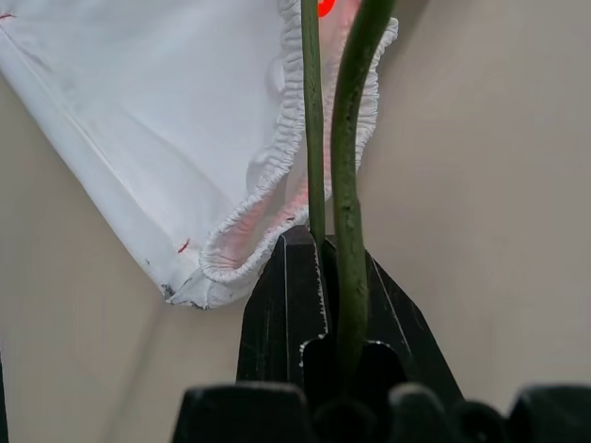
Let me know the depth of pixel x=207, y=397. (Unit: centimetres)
Depth: 4.7 centimetres.

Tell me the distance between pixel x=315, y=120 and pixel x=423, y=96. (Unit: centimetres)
Roughly 12.8 centimetres.

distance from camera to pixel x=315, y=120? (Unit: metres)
0.089 metres or so.

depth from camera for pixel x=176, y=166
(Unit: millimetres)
The depth is 188 millimetres.

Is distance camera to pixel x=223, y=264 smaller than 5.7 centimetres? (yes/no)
no

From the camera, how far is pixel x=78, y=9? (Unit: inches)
Close to 7.8 inches.

